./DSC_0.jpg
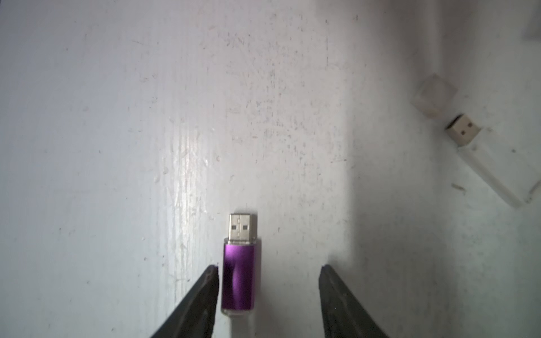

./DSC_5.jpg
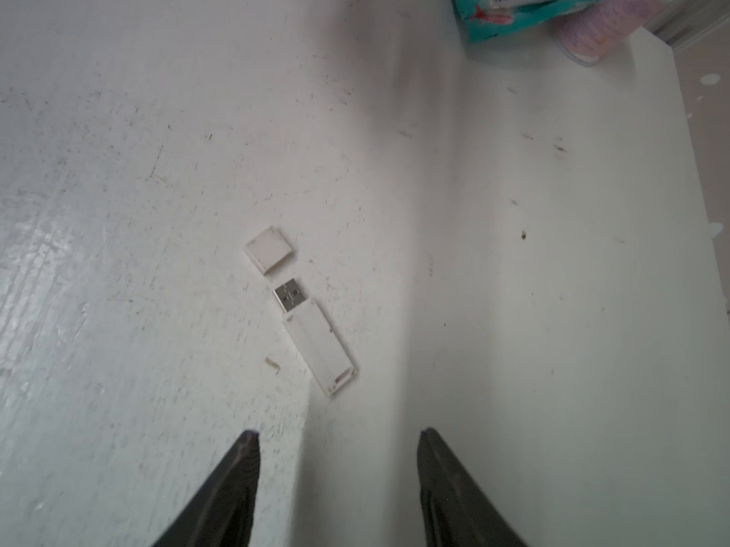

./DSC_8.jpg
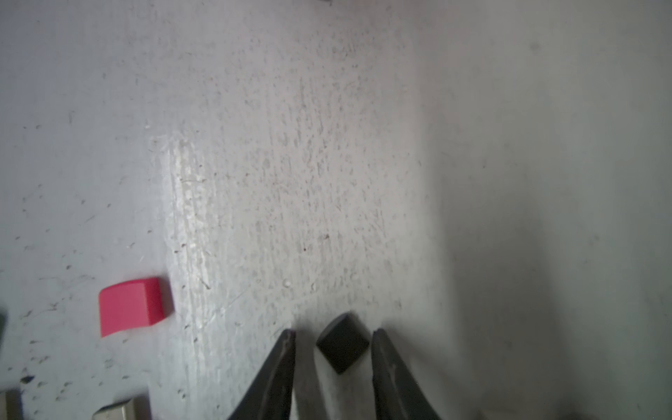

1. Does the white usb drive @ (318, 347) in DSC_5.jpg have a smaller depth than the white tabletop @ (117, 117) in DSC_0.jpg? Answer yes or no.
No.
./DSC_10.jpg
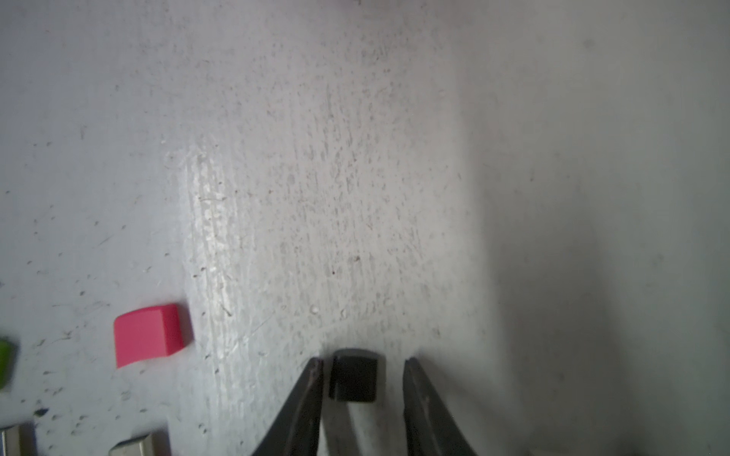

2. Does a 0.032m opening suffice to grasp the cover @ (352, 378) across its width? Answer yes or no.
Yes.
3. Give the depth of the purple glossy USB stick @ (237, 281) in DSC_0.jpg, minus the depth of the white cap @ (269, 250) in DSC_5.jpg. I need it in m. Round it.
-0.05m.
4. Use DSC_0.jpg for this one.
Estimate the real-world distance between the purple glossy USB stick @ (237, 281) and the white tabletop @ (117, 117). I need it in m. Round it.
0.11m.
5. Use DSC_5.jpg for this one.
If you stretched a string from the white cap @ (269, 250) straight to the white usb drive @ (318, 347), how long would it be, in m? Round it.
0.05m.
